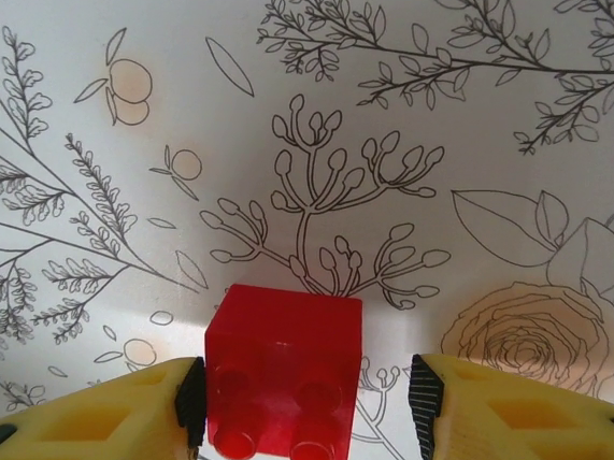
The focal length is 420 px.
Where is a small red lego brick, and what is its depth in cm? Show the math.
Location: (283, 349)
Opposite edges: (206, 370), (356, 388)
Size in pixels = sqrt((356 - 206)^2 + (388 - 370)^2) = 151 px
Actual size ≈ 3.0 cm
Depth = focal length * actual size / size in pixels = 420 * 3.0 / 151 = 8.3 cm
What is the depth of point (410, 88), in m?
0.081
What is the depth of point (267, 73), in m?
0.083
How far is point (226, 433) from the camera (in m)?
0.086
